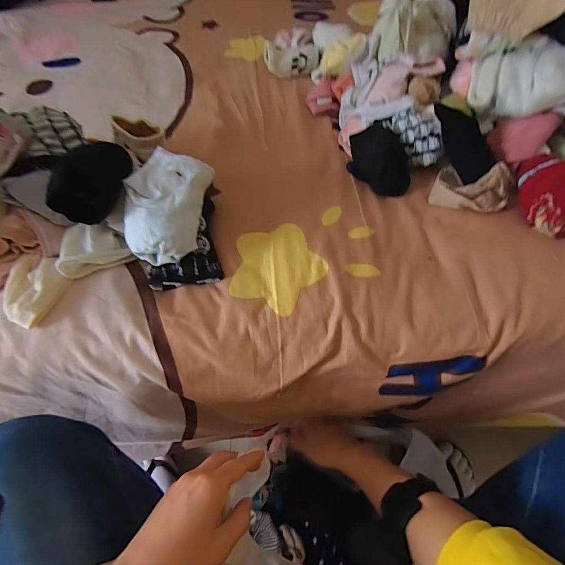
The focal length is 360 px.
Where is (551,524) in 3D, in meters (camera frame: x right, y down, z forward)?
(0.243, 0.219, 0.324)

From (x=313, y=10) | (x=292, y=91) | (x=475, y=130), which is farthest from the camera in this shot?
(x=313, y=10)

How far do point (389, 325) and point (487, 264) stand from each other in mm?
134

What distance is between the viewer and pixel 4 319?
1.149 feet

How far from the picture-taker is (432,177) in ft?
1.589

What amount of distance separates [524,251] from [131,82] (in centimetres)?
66.7

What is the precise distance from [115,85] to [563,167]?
678 mm

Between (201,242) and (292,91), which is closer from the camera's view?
(201,242)

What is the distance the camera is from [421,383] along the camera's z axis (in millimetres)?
423

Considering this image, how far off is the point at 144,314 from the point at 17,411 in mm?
186

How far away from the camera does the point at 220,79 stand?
0.649 meters

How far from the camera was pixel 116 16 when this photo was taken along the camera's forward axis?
0.803m

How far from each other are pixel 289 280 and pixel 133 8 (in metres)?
0.855

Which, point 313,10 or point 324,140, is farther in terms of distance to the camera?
point 313,10

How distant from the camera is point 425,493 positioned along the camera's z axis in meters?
0.366

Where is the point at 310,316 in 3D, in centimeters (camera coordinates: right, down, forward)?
(3.0, 3.6, 37.5)

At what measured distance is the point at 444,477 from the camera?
556 millimetres

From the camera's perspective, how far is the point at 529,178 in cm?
42.0

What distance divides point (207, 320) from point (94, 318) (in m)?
0.112

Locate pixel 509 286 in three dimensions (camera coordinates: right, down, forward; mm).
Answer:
(246, 4, 389)

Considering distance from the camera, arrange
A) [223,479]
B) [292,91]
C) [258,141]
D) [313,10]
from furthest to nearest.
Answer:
[313,10] > [292,91] > [258,141] > [223,479]

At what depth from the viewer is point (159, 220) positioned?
0.353m

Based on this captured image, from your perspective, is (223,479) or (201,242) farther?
(201,242)
